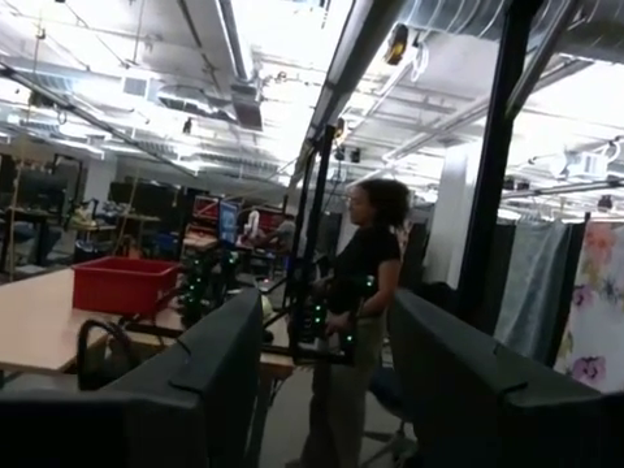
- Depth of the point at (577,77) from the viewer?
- About 3.36 meters
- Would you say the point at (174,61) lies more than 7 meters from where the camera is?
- No
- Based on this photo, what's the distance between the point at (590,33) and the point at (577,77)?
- About 1.18 meters
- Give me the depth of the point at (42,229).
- About 4.79 meters
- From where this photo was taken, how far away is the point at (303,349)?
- About 1.96 meters
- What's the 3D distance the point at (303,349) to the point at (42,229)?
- About 4.27 meters
